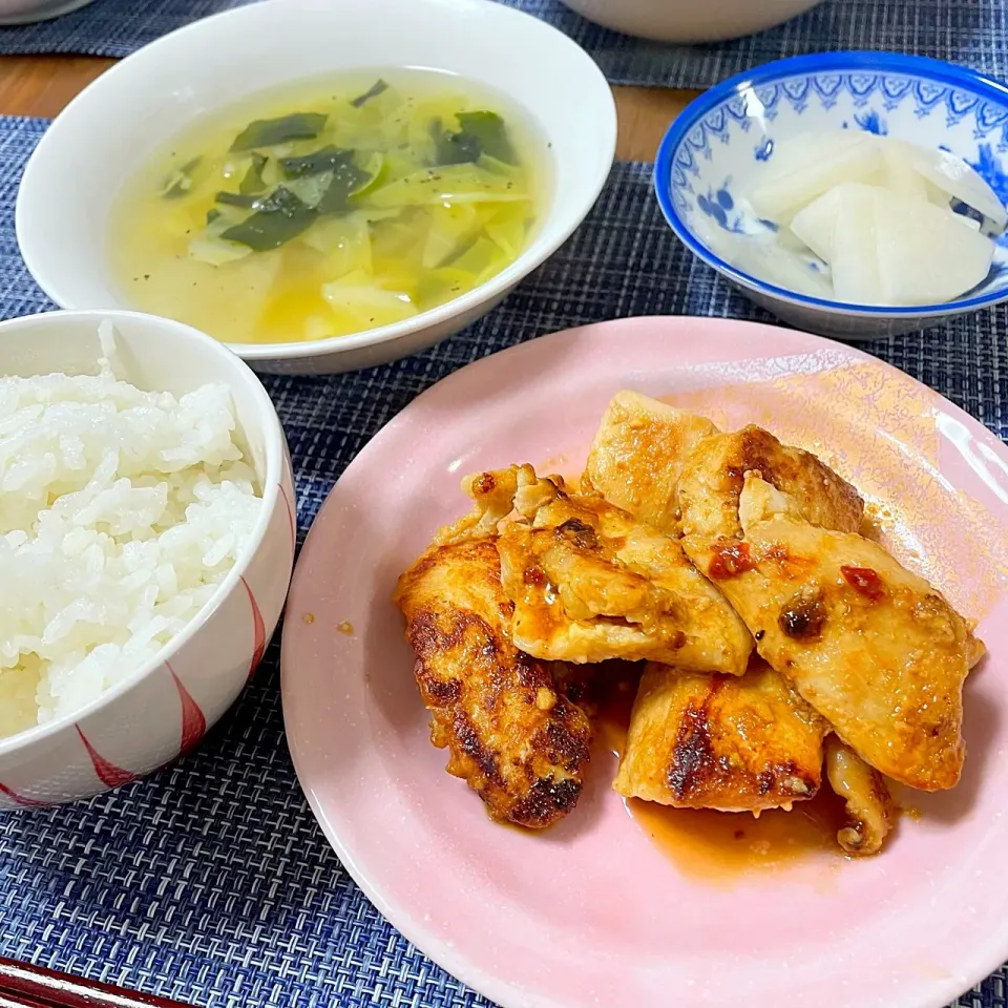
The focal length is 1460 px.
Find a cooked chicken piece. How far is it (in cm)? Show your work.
Location: (848, 633)
Edges: (738, 507), (962, 762)
Size in the image = sqrt((962 - 738)**2 + (762 - 507)**2) = 339 px
Actual size ~ 7.3 cm
Depth = focal length * actual size / size in the image = 1460 * 7.3 / 339 = 31.4 cm
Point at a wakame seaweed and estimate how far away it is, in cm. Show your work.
Location: (279, 130)
Edges: (231, 144), (328, 118)
Size in the image = sqrt((328 - 231)**2 + (144 - 118)**2) = 100 px
Actual size ~ 3.2 cm
Depth = focal length * actual size / size in the image = 1460 * 3.2 / 100 = 46.7 cm
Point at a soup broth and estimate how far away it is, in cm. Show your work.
Location: (330, 206)
Edges: (109, 259), (544, 159)
Size in the image = sqrt((544 - 109)**2 + (259 - 159)**2) = 446 px
Actual size ~ 13.5 cm
Depth = focal length * actual size / size in the image = 1460 * 13.5 / 446 = 44.2 cm
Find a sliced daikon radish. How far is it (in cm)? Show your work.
Location: (813, 170)
Edges: (752, 201), (876, 139)
Size in the image = sqrt((876 - 752)**2 + (201 - 139)**2) = 139 px
Actual size ~ 3.9 cm
Depth = focal length * actual size / size in the image = 1460 * 3.9 / 139 = 41.0 cm
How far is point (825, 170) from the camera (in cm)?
41.2
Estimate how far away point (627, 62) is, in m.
0.503
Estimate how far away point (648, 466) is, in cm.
35.6
